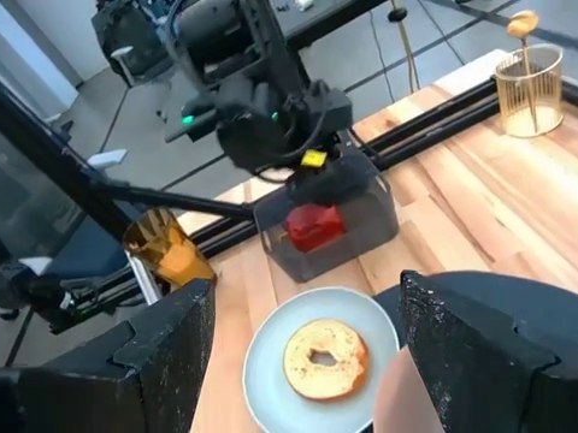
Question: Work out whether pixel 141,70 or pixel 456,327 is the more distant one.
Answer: pixel 141,70

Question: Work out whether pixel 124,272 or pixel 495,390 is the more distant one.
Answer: pixel 124,272

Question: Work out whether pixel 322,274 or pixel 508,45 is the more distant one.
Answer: pixel 508,45

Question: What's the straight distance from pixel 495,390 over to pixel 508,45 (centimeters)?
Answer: 280

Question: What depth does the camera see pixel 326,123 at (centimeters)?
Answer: 45

